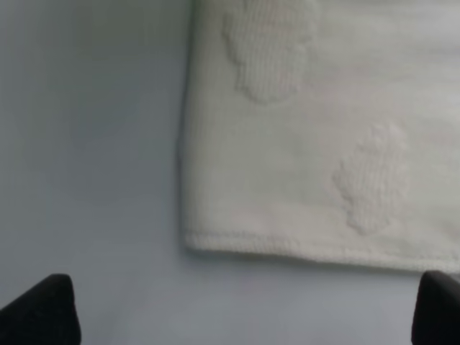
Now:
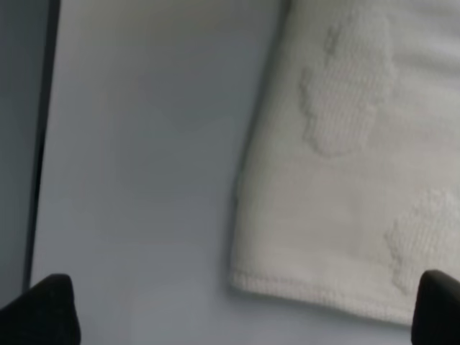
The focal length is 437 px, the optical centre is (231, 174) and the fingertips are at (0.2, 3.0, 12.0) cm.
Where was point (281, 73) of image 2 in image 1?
[202, 23]
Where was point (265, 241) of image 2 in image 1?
[211, 197]
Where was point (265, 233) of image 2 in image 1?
[211, 189]
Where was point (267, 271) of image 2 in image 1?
[217, 227]
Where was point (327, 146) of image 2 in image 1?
[261, 93]
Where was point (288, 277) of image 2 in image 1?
[240, 231]
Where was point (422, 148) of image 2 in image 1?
[359, 83]
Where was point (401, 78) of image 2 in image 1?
[325, 12]
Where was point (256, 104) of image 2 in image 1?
[186, 60]
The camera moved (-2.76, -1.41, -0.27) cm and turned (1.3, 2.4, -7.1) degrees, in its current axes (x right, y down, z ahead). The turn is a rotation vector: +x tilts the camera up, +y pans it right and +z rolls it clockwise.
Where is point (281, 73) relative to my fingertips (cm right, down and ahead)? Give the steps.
Same point in image 1: (202, 23)
Lens distortion: small
Corrected for the turn = (202, 23) rotated by (-1.3, -2.4, 7.1) degrees = (202, 30)
Disparity in x = 202 - 281 = -79 px
Pixels from centre = 202 - 231 = -29 px
Depth = (focal length * move right - pixels from centre * move ahead) / disparity = (437 * (-2.76) - (-29) * (-0.27)) / (-79) = (-1206.12 - 7.83) / (-79) = -1213.95 / (-79) = 15.4 cm
Right of the camera = (x - centre x) * depth / focal length = (281 - 231) * 15.4 / 437 = 1.8 cm
Down from the camera = (y - centre y) * depth / focal length = (73 - 174) * 15.4 / 437 = -3.6 cm
From the fingertips = (right, down, depth) - fingertips = (1.8, -3.6, 15.4) - (0.2, 3.0, 12.0) = (1.6, -6.6, 3.4) cm
Between the fingers? no
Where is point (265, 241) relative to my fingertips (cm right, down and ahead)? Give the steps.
Same point in image 1: (211, 197)
Lens distortion: small
Corrected for the turn = (211, 197) rotated by (-1.3, -2.4, 7.1) degrees = (189, 203)
Disparity in x = 189 - 265 = -76 px
Pixels from centre = 189 - 231 = -42 px
Depth = (focal length * move right - pixels from centre * move ahead) / disparity = (437 * (-2.76) - (-42) * (-0.27)) / (-76) = (-1206.12 - 11.34) / (-76) = -1217.46 / (-76) = 16.0 cm
Right of the camera = (x - centre x) * depth / focal length = (265 - 231) * 16.0 / 437 = 1.2 cm
Down from the camera = (y - centre y) * depth / focal length = (241 - 174) * 16.0 / 437 = 2.5 cm
From the fingertips = (right, down, depth) - fingertips = (1.2, 2.5, 16.0) - (0.2, 3.0, 12.0) = (1.0, -0.5, 4.0) cm
Between the fingers? no
